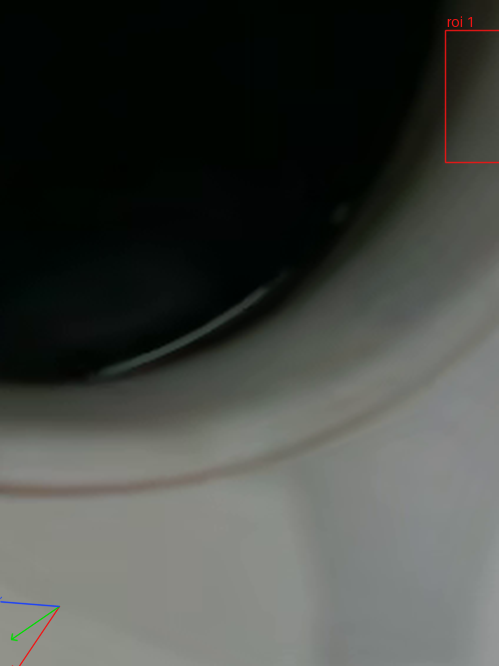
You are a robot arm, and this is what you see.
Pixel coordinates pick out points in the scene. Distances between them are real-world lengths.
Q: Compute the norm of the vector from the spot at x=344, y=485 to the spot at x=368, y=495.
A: 4 mm
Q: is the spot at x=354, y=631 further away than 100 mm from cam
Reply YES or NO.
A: YES
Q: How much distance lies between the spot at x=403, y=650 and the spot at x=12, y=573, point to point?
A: 58 mm
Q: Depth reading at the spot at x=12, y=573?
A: 184 mm
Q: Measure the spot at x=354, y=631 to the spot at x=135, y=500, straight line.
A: 38 mm
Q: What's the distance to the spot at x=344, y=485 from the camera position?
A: 199 mm
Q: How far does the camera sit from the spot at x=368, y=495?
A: 200 mm
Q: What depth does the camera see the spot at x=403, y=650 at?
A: 204 mm
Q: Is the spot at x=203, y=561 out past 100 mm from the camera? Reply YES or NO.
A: YES
